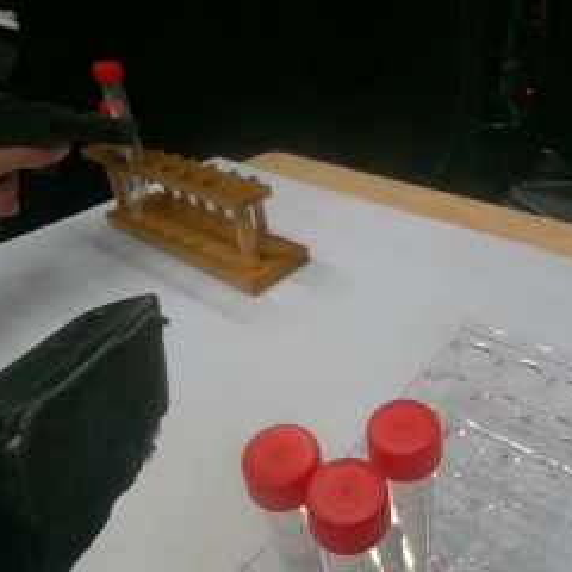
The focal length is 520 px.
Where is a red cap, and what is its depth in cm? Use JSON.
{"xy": [282, 458], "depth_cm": 13.5}
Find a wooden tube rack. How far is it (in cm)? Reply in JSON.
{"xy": [199, 220], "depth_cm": 51.5}
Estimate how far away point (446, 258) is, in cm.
45.1
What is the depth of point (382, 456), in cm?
13.8
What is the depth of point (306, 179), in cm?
67.1
